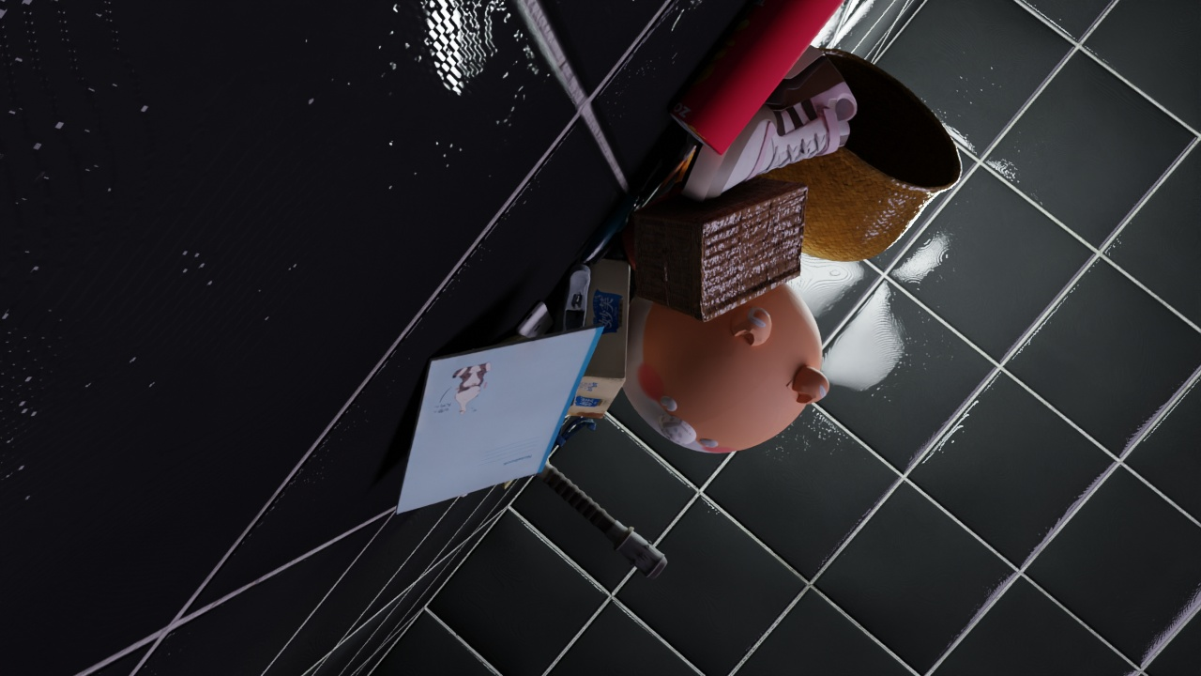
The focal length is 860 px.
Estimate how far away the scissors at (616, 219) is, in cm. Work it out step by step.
Opposite edges: (661, 168), (580, 264)
Physical size across the view ≈ 14.2 cm
Size in the image = sqrt((661 - 580)^2 + (264 - 168)^2) = 126 px
Depth = focal length * physical size / size in the image = 860 * 14.2 / 126 = 96.9 cm
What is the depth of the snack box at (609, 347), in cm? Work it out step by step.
Opposite edges: (617, 259), (592, 418)
Physical size across the view ≈ 20.7 cm
Size in the image = sqrt((617 - 592)^2 + (418 - 259)^2) = 161 px
Depth = focal length * physical size / size in the image = 860 * 20.7 / 161 = 110.6 cm
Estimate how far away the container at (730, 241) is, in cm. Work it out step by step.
Opposite edges: (631, 247), (802, 247)
Physical size across the view ≈ 19.7 cm
Size in the image = 802 - 631 = 171 px
Depth = focal length * physical size / size in the image = 860 * 19.7 / 171 = 99.1 cm
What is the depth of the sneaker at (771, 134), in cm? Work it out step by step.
Opposite edges: (688, 197), (831, 61)
Physical size across the view ≈ 22.4 cm
Size in the image = sqrt((831 - 688)^2 + (197 - 61)^2) = 197 px
Depth = focal length * physical size / size in the image = 860 * 22.4 / 197 = 97.8 cm
